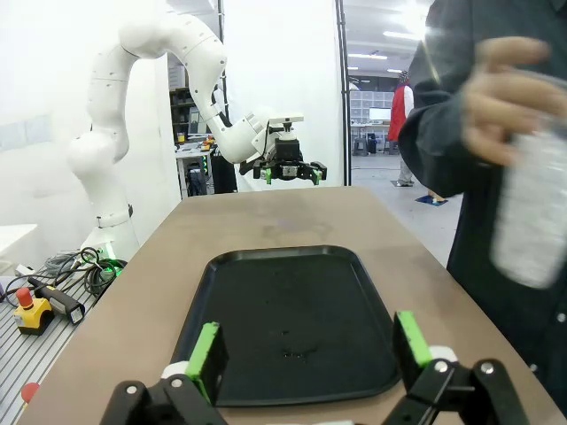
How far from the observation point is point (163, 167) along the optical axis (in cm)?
174.9

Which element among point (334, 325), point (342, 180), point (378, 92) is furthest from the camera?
point (378, 92)

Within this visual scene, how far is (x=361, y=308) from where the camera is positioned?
0.421 meters

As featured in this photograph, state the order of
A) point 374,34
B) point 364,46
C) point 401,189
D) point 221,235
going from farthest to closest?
point 364,46 → point 374,34 → point 401,189 → point 221,235

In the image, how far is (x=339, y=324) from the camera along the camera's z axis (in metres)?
0.394

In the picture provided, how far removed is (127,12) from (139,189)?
3.626 ft

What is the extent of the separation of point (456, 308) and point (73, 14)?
233.7 centimetres

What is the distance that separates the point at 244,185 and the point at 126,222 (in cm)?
161.0

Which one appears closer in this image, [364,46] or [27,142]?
[27,142]

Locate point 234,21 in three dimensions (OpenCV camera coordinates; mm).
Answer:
(-367, -1500, 2020)

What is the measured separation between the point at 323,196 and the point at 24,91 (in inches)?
83.94

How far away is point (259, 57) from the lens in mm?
2112

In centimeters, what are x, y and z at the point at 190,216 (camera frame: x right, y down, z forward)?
(-24.8, -1.5, 81.6)

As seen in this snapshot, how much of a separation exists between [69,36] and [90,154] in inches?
60.48

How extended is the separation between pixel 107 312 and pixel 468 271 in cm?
58.8

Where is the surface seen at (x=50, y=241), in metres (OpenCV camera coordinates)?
(-1.732, 0.141, 1.901)

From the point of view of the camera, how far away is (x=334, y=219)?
749mm

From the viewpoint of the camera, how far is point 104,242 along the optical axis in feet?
2.537

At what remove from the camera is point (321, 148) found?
2.353 m

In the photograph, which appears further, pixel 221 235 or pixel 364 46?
pixel 364 46

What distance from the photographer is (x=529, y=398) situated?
0.744ft

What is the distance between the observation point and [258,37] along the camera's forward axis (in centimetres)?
206.7

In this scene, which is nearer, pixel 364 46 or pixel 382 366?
pixel 382 366
